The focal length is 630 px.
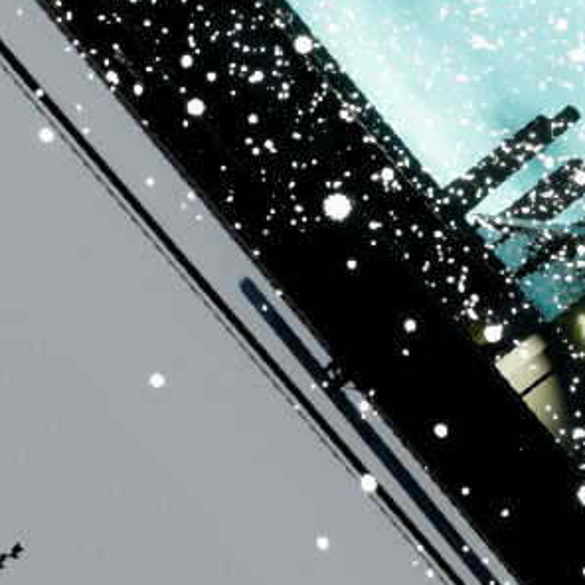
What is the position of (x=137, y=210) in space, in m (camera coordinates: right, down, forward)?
(-3.29, -1.78, 13.01)

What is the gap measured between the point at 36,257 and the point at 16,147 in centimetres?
301

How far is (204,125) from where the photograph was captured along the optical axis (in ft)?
87.9

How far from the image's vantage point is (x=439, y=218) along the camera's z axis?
145 feet

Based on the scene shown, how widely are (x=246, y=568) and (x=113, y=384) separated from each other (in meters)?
2.38

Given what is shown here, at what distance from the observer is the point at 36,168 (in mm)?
9585

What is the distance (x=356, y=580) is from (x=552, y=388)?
30.6 meters

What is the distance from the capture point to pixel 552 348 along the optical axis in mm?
36810

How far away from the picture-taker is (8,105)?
10.6m

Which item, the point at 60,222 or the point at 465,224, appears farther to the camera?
the point at 465,224

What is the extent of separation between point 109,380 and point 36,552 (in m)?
2.78

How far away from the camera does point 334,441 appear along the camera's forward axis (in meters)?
14.4

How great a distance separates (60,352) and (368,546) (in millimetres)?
7302

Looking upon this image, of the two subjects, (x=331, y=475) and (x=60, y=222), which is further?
(x=331, y=475)

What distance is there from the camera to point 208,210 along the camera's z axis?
22552 mm

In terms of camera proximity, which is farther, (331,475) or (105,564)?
(331,475)

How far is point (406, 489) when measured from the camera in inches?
675

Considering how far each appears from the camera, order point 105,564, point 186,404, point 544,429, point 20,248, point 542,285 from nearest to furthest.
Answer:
point 105,564 → point 20,248 → point 186,404 → point 544,429 → point 542,285

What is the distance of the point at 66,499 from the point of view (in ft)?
16.4

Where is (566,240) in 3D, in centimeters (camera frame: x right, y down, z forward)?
(1867, -388, 4468)

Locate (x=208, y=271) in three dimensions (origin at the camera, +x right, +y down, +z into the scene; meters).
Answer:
(-1.93, -0.54, 14.24)

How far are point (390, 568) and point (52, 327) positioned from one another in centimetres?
802

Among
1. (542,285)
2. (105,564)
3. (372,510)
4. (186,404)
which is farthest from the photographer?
(542,285)
